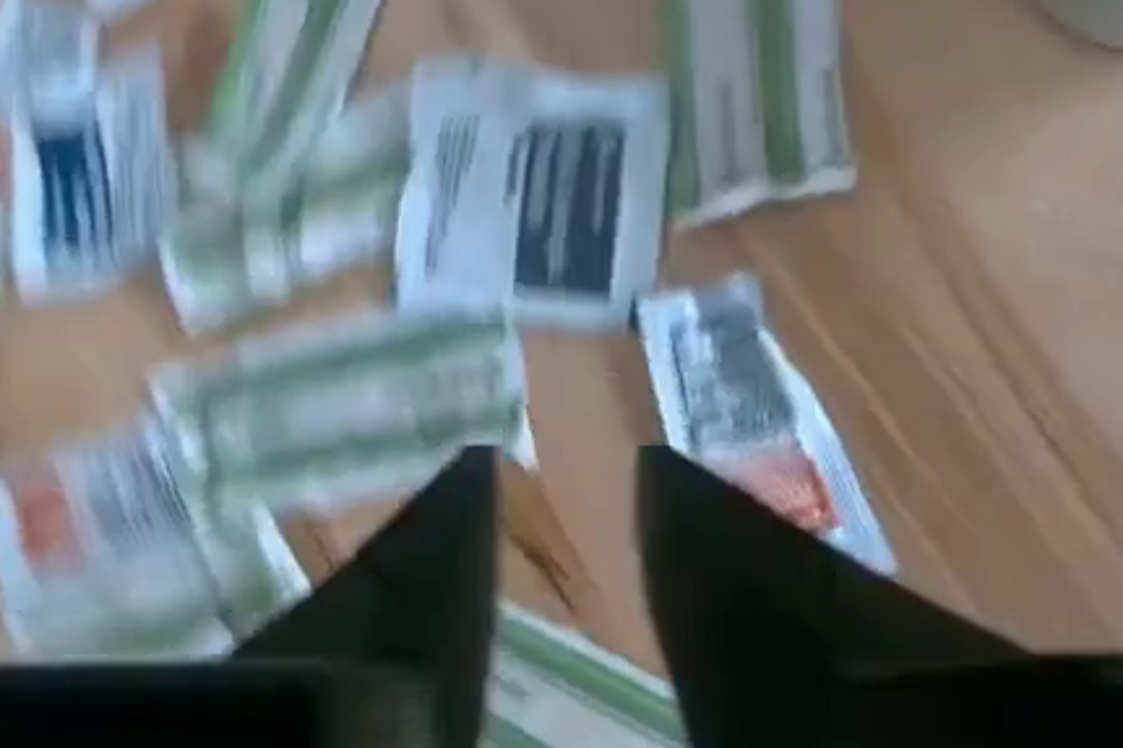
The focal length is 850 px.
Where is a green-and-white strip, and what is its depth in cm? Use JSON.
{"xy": [751, 19], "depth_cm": 17.0}
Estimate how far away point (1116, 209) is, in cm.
15.4
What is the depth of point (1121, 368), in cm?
15.2
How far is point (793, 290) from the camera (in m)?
0.166
